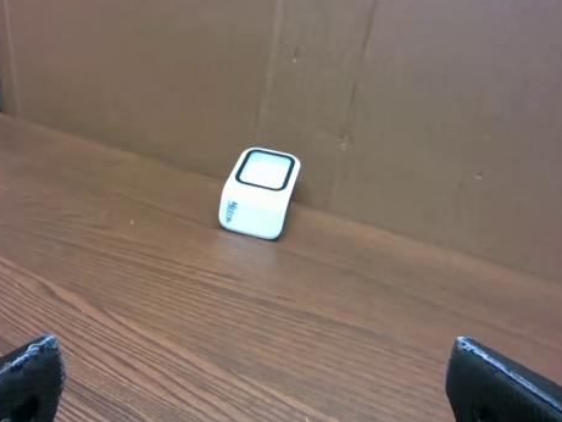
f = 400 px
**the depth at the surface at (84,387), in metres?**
0.282 m.

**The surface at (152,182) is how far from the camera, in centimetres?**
64.5 cm.

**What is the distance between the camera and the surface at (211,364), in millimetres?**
325 mm.

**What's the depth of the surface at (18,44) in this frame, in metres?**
0.817 m.

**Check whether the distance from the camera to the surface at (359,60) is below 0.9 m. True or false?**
True.

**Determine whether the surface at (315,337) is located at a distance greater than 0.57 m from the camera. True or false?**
False.

